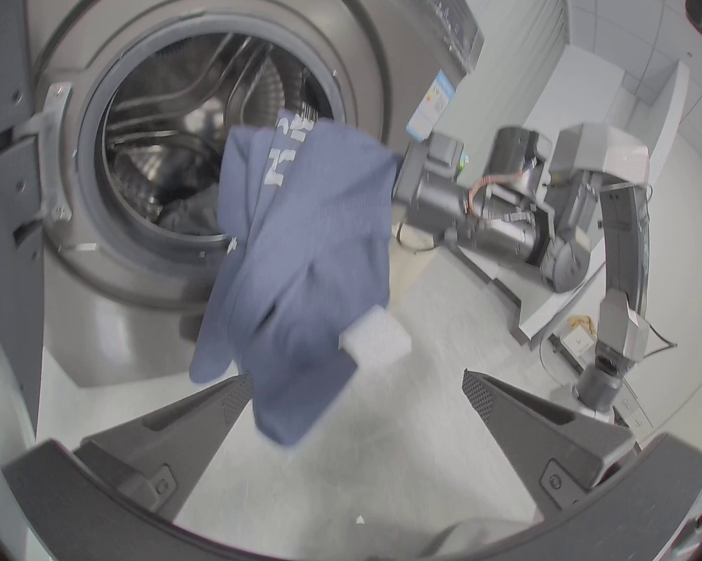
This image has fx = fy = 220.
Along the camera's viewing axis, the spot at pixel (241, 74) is 0.30 m out.
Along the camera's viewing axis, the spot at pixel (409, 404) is 0.66 m out.
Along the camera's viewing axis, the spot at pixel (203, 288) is 0.30 m out.
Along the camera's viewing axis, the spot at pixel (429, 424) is 0.63 m out.
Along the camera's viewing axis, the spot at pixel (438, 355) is 0.92 m out.
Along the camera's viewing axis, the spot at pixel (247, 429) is 0.41 m out.
